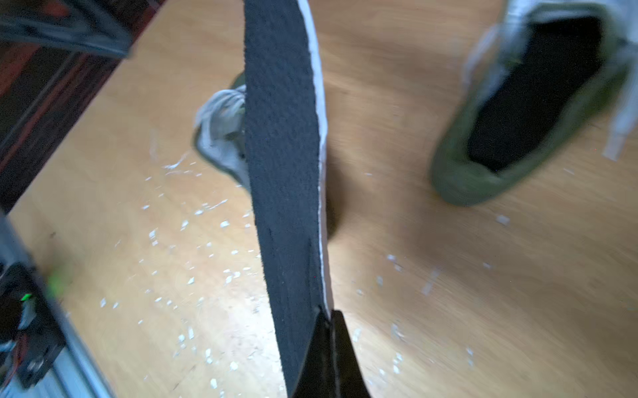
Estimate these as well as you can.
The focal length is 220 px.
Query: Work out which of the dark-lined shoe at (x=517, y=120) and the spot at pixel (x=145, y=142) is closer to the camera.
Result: Looking at the dark-lined shoe at (x=517, y=120) and the spot at pixel (x=145, y=142), the camera sits closer to the dark-lined shoe at (x=517, y=120).
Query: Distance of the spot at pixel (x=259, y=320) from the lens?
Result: The distance from the camera to the spot at pixel (x=259, y=320) is 25.3 centimeters.
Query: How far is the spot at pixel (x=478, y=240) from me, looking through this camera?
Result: The range from the camera to the spot at pixel (x=478, y=240) is 21.5 centimeters.
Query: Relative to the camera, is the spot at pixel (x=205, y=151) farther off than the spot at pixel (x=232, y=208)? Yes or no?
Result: No
